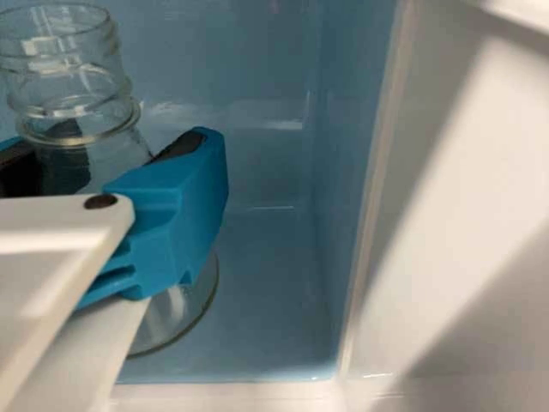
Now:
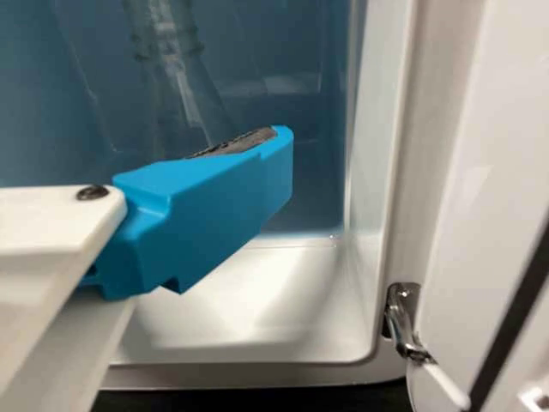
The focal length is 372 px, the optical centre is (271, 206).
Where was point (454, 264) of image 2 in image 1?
out of view
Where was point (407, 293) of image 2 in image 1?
out of view
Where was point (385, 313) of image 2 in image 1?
out of view
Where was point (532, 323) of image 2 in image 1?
out of view
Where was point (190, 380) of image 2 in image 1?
out of view
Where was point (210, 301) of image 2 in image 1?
out of view
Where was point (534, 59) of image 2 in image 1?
out of view
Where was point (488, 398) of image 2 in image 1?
out of view
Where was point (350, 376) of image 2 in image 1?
out of view
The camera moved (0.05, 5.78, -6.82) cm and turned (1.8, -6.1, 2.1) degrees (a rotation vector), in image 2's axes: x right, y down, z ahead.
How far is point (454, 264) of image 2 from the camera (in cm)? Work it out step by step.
Match in image 1: out of view, so can't triangulate
Depth ≈ 11.1 cm
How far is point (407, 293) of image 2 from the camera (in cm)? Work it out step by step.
Match in image 1: out of view, so can't triangulate
Depth ≈ 14.0 cm
